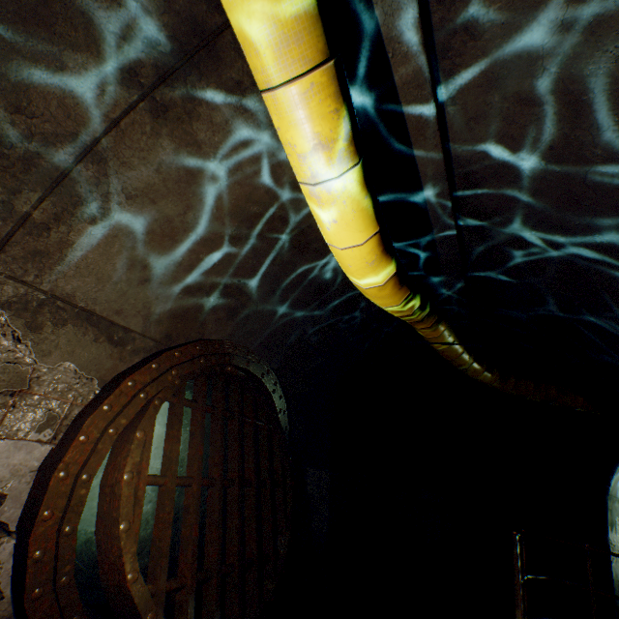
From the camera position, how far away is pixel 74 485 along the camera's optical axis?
233 cm

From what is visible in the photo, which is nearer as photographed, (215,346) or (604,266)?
(604,266)

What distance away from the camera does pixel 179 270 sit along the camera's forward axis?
2979 mm

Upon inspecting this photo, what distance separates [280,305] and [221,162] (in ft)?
6.13

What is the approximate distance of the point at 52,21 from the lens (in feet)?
5.64

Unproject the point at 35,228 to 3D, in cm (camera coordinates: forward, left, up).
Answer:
(217, 193, 57)

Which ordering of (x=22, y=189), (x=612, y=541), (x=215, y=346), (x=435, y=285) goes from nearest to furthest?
(x=22, y=189) < (x=215, y=346) < (x=435, y=285) < (x=612, y=541)

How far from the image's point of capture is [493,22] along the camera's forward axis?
157 cm

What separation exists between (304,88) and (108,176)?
1694mm

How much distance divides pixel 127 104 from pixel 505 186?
9.10 ft

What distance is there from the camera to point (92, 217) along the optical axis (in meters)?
2.36

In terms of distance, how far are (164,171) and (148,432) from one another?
2169mm

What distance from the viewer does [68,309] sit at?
2447 millimetres

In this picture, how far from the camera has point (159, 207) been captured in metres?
2.58

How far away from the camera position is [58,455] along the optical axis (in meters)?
2.34

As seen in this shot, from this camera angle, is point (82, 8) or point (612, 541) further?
point (612, 541)

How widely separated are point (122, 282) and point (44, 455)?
1450 mm

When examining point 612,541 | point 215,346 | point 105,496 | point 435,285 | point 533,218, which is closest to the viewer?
point 105,496

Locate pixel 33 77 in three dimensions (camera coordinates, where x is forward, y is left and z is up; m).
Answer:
(1.83, 1.63, 1.37)

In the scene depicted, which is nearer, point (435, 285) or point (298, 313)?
point (435, 285)

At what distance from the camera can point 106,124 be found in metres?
2.11

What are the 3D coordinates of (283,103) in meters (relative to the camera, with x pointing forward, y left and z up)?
(1.50, 0.12, 0.99)

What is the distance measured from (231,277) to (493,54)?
106 inches
